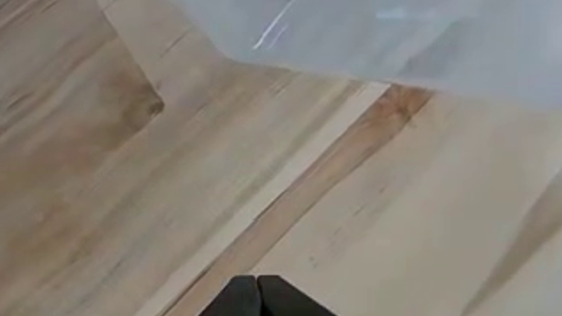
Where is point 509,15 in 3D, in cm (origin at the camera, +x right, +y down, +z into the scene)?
(8.6, -5.4, 23.6)

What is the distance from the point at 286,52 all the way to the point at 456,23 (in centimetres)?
7.7

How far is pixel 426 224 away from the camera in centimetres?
22.1

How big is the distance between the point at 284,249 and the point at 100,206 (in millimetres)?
64

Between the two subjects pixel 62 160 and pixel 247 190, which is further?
pixel 247 190

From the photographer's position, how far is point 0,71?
12.7cm

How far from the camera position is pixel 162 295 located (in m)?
0.16

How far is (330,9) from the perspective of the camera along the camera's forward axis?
0.612 ft

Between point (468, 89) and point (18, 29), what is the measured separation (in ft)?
0.53

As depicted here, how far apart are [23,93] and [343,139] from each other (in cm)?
10.1

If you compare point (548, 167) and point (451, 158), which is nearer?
point (451, 158)

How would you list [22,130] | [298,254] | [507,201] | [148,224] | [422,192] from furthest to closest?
[507,201], [422,192], [298,254], [148,224], [22,130]

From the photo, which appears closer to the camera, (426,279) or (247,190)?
(247,190)

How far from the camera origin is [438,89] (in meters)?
0.22

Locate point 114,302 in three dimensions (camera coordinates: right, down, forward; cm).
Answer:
(-4.6, 3.9, 15.0)

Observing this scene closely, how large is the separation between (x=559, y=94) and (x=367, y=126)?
0.363 feet

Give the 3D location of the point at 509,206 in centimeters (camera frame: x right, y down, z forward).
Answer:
(9.4, 2.1, 25.0)

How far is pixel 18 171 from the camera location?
0.13m

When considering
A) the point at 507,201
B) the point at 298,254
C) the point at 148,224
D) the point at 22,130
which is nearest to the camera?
the point at 22,130

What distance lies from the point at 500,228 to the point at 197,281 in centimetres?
14.1

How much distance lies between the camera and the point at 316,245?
191mm

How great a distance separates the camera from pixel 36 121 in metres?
0.13

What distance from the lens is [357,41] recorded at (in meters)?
0.19
